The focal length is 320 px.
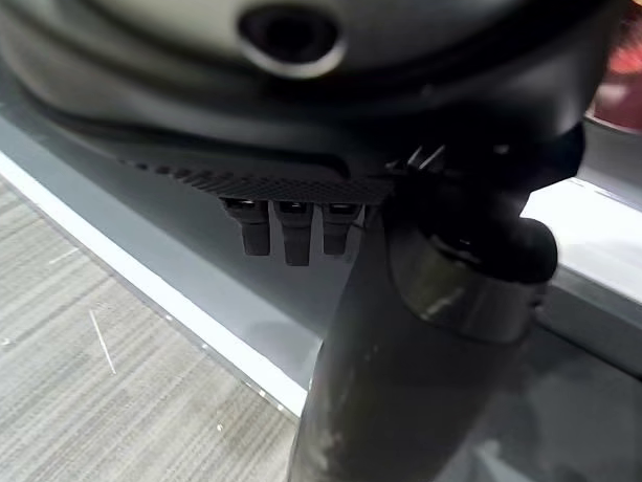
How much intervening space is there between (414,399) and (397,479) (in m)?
0.027

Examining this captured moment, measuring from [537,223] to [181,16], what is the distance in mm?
73

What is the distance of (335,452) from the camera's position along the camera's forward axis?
74mm

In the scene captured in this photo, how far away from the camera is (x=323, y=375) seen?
0.248ft

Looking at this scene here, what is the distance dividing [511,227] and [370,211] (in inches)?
1.34

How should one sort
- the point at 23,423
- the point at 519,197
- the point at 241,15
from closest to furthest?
the point at 241,15
the point at 519,197
the point at 23,423

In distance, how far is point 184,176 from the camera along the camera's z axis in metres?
0.069

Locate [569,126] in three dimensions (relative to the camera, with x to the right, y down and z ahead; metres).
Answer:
(0.050, -0.023, 0.063)

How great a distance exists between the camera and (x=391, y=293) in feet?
0.194

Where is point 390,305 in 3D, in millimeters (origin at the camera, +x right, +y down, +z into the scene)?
(13, 12, 60)

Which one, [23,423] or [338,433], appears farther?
[23,423]

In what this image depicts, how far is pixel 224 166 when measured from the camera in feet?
0.211

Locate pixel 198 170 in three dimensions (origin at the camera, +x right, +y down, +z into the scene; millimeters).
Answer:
(-25, -14, 66)

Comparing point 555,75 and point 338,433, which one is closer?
point 555,75

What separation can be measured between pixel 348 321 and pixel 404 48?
51 mm

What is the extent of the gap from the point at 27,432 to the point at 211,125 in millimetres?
575

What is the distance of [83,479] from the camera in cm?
38.4

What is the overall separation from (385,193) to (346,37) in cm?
3.2

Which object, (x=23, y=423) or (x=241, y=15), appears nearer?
(x=241, y=15)

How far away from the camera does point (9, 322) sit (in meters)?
0.489

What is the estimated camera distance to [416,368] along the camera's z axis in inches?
2.32

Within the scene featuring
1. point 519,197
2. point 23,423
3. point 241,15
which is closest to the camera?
point 241,15

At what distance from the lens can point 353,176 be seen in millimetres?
65
